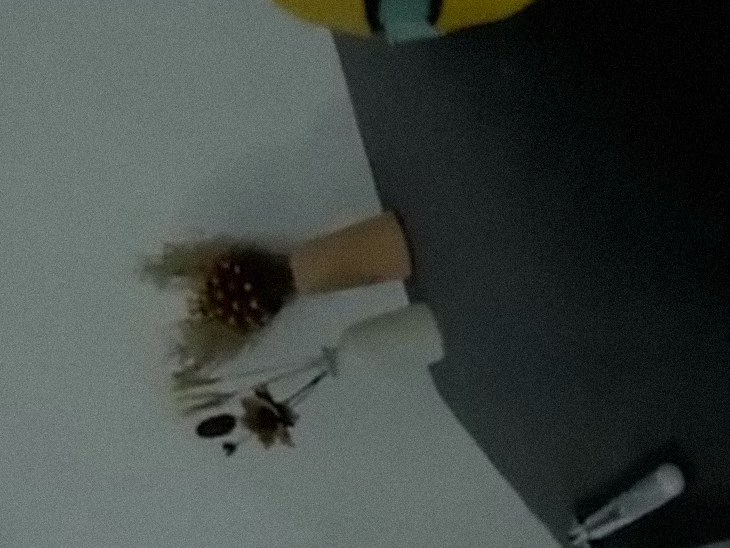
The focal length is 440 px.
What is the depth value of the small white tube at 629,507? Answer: 5.1 in
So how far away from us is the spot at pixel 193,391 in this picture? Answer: 18.6 in
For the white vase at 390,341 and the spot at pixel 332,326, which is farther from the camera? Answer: the spot at pixel 332,326
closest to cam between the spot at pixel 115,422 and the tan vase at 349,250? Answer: the tan vase at 349,250
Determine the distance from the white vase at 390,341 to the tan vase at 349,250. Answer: 4.6 in
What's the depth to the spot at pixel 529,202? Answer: 7.1 in
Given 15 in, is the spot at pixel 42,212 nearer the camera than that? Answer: no
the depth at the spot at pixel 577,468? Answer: 7.9 in
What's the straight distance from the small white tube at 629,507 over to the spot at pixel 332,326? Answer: 22.1 in
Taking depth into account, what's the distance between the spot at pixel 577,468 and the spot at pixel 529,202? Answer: 5.8 in
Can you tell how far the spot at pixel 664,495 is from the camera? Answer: 4.3 in
